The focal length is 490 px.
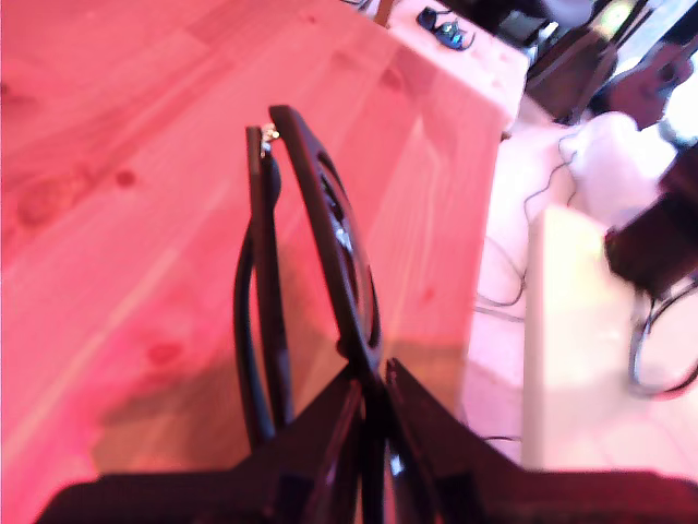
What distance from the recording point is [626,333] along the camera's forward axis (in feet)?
1.21

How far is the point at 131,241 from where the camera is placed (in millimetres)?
241

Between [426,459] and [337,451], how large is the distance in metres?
0.02

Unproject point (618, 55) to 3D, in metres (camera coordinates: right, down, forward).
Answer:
(1.488, -1.207, 2.810)

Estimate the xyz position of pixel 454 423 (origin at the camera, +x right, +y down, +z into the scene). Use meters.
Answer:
(0.019, 0.030, 0.095)

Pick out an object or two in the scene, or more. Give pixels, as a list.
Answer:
- sunglasses (316,251)

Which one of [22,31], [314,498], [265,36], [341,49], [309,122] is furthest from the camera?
[341,49]

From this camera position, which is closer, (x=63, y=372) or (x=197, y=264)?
(x=63, y=372)

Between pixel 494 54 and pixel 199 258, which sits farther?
pixel 494 54

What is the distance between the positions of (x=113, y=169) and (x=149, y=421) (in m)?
0.14

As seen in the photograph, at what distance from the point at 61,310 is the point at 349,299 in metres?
0.16

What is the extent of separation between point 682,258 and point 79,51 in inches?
17.00

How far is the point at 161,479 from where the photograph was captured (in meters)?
0.06

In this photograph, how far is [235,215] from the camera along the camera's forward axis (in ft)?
0.92

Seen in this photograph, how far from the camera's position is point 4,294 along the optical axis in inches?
7.88

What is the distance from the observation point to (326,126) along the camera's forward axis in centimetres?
37.3

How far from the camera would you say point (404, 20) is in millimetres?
1294

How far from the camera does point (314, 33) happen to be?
1.472ft
